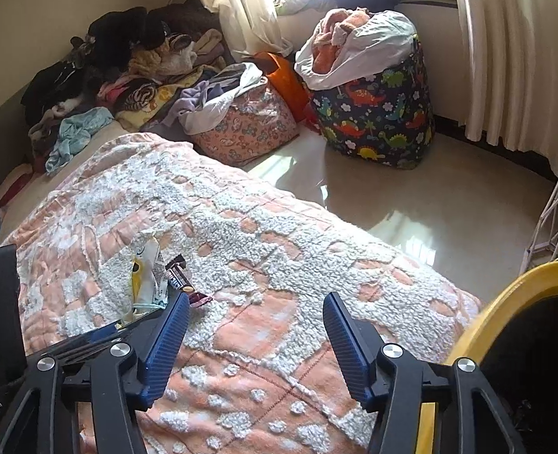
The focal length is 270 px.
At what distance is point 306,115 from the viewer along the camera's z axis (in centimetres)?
144.2

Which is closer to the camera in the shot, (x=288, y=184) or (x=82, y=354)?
(x=82, y=354)

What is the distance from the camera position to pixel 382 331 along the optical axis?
0.567 ft

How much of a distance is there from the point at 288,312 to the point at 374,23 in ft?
3.152

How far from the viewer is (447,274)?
680 millimetres

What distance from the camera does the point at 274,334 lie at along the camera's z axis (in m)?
0.190

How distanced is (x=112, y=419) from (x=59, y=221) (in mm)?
582

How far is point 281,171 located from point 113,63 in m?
1.167

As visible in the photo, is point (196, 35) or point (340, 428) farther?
point (196, 35)

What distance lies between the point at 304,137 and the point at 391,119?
592 mm

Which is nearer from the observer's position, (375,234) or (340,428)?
(340,428)

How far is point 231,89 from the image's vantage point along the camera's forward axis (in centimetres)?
115.3

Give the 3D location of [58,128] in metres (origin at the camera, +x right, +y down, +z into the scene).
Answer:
(-1.156, -0.538, 1.004)

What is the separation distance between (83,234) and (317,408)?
41.0 cm

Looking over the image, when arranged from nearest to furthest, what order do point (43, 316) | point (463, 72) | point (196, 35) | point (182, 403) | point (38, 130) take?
point (182, 403)
point (43, 316)
point (463, 72)
point (38, 130)
point (196, 35)

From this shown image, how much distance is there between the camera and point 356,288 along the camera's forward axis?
200 millimetres

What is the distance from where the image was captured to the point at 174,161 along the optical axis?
0.416m

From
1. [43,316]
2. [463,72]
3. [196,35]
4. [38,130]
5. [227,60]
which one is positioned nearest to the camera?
[43,316]

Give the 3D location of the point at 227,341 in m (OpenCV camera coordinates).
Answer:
(-0.038, 0.087, 0.189)

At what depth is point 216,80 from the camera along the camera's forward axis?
1.206 meters

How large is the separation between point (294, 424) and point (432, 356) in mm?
110

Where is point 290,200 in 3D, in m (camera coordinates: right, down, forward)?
(0.013, -0.029, 0.300)

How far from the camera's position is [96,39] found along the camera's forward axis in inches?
39.90
